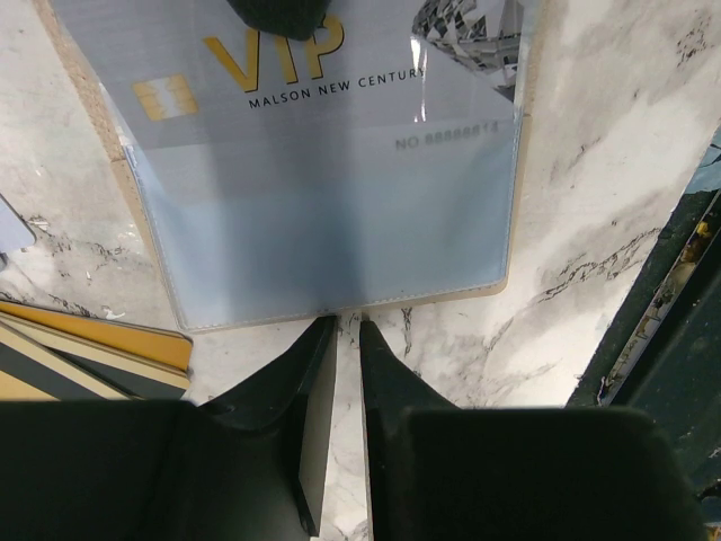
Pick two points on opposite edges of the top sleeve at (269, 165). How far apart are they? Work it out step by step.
Real size: about 9.8 cm
Endpoints: (130, 165), (517, 165)
Apparent size = 517 - 130 = 387 px
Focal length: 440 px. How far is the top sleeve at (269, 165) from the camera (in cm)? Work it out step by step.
Distance = focal length * real size / apparent size = 440 * 9.8 / 387 = 11.1 cm
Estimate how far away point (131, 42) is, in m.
0.089
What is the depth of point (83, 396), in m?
0.154
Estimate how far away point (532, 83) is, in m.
0.105
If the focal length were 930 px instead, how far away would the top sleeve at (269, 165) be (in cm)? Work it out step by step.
Distance = focal length * real size / apparent size = 930 * 9.8 / 387 = 23.6 cm
